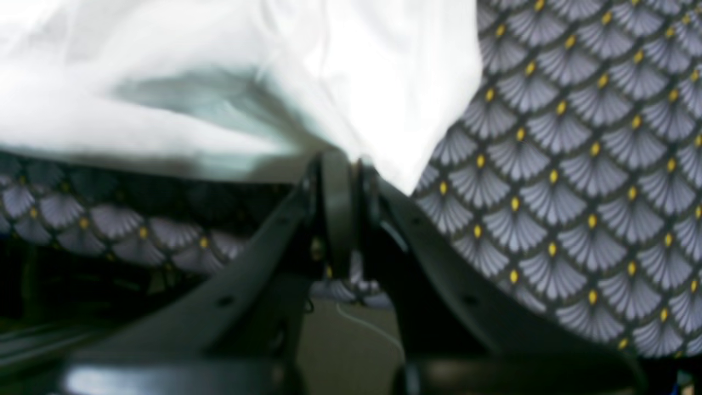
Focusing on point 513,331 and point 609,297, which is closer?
point 513,331

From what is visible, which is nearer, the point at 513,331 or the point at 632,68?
the point at 513,331

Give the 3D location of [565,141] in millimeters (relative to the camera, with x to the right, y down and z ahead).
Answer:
(119, -31, 166)

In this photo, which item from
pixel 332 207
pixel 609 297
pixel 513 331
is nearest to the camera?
pixel 513 331

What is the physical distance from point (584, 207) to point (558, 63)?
83 millimetres

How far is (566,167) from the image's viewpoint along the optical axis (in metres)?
0.17

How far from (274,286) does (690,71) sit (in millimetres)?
246

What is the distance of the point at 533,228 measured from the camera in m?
0.16

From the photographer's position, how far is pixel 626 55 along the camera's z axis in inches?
6.63

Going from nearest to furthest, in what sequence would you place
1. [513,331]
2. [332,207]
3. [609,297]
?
1. [513,331]
2. [332,207]
3. [609,297]

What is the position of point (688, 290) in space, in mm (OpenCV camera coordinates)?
(175, 48, 153)

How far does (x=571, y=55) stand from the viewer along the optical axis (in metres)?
0.17

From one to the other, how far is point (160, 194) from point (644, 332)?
277 mm

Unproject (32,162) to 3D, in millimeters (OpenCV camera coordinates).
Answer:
(-207, -23, 192)

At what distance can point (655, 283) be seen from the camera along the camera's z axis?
0.506 ft

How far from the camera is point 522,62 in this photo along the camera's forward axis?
6.80 inches

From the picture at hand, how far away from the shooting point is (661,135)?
162 millimetres

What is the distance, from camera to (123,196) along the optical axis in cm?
18.3

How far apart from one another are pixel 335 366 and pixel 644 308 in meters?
0.85

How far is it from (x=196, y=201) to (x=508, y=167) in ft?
0.60

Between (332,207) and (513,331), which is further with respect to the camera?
(332,207)

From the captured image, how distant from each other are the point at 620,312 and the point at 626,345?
0.02 meters

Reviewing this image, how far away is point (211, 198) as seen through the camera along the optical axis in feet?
0.59
